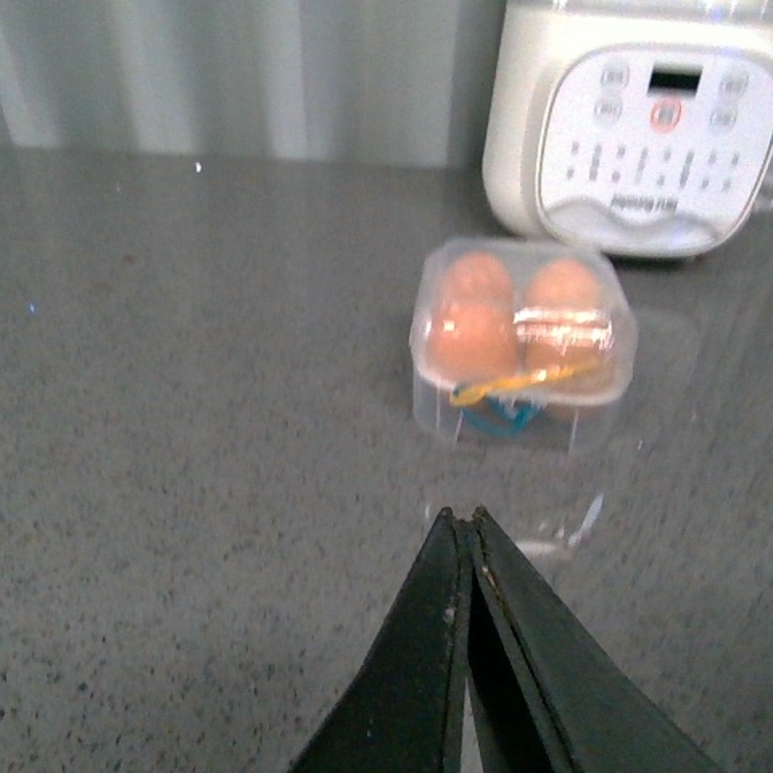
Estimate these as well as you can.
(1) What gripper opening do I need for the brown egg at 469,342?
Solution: approximately 40 millimeters
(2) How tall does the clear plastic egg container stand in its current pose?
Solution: approximately 61 millimeters
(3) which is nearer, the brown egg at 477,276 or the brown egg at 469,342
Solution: the brown egg at 469,342
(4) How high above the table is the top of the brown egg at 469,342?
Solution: approximately 58 millimeters
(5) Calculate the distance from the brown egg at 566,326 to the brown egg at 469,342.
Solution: approximately 47 millimeters
